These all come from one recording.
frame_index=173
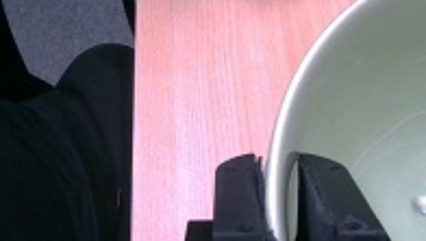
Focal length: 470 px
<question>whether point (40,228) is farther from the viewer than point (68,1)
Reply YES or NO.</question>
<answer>NO</answer>
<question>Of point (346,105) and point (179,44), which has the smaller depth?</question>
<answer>point (346,105)</answer>
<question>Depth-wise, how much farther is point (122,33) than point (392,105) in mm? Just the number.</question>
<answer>1065</answer>
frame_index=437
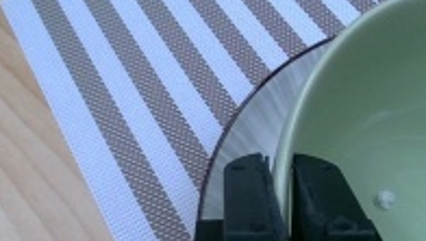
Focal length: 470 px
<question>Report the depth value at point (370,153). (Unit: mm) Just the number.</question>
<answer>162</answer>
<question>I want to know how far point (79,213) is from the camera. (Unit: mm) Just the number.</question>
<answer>185</answer>
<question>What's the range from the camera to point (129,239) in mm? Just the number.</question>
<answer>178</answer>
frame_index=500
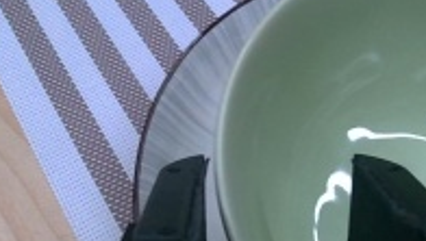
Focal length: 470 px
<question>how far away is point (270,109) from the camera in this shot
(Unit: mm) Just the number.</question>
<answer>131</answer>
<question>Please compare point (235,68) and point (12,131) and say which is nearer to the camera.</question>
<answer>point (235,68)</answer>
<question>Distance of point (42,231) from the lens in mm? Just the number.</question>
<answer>165</answer>
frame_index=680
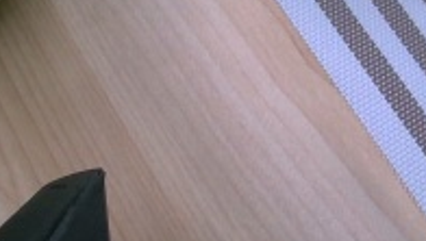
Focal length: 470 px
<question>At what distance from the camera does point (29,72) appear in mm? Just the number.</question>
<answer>151</answer>
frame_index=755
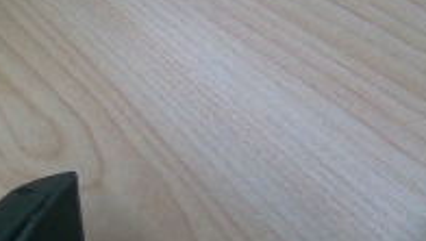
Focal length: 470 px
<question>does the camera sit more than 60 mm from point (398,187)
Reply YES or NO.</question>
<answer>YES</answer>
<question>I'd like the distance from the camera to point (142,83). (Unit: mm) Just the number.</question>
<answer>126</answer>
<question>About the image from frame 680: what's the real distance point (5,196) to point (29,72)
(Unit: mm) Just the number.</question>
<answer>39</answer>
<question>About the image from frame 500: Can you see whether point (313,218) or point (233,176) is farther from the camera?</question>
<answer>point (313,218)</answer>
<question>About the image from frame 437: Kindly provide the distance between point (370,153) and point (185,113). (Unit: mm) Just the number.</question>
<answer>82</answer>
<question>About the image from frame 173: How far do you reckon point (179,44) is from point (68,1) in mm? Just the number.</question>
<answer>1168</answer>
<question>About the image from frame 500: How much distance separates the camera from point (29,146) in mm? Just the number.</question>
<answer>183</answer>
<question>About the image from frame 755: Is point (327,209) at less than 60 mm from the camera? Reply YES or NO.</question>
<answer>NO</answer>
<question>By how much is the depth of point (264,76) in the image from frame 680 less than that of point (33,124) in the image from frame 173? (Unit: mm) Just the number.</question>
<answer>160</answer>
